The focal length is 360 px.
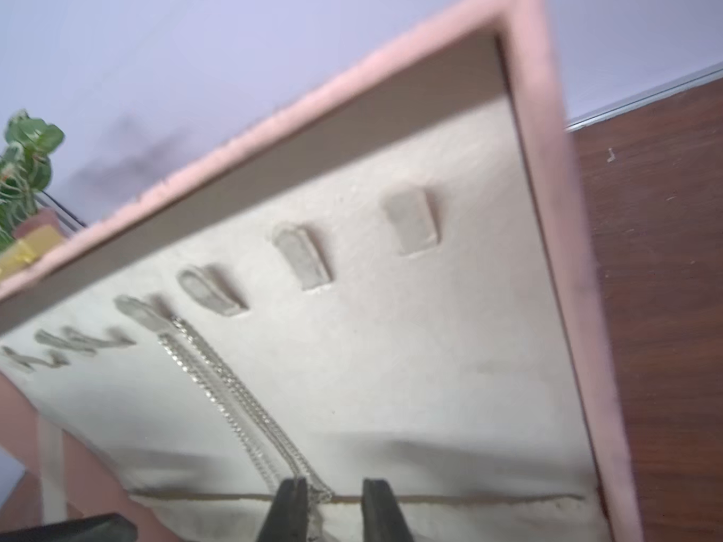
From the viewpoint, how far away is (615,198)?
0.34 meters

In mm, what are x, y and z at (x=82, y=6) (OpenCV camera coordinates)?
(-339, -298, 407)

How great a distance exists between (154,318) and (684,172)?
408mm

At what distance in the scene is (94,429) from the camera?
0.15 m

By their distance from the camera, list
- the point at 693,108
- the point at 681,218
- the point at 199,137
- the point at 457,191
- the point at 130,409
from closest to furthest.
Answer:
the point at 457,191
the point at 130,409
the point at 681,218
the point at 693,108
the point at 199,137

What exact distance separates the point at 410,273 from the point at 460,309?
0.57 inches

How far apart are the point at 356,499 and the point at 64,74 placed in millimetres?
626

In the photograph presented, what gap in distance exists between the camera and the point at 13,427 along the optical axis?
0.471ft

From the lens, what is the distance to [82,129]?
1.694ft

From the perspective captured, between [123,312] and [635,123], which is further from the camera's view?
[635,123]

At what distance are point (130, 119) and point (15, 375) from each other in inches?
18.76

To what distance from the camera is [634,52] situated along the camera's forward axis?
39.3 cm

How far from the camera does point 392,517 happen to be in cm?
7.6

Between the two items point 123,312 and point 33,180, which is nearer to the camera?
point 123,312

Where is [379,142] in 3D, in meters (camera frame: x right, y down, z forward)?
(0.003, -0.022, 0.067)

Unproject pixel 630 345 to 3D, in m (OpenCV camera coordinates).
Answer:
(0.175, 0.047, 0.257)

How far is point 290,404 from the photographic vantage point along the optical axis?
11.6 centimetres

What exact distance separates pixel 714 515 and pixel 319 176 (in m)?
0.25

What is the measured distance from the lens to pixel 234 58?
1.412 ft

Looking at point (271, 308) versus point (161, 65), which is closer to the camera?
point (271, 308)

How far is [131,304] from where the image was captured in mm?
103

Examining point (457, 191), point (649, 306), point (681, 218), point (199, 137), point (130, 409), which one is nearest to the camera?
point (457, 191)

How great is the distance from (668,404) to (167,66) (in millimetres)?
578
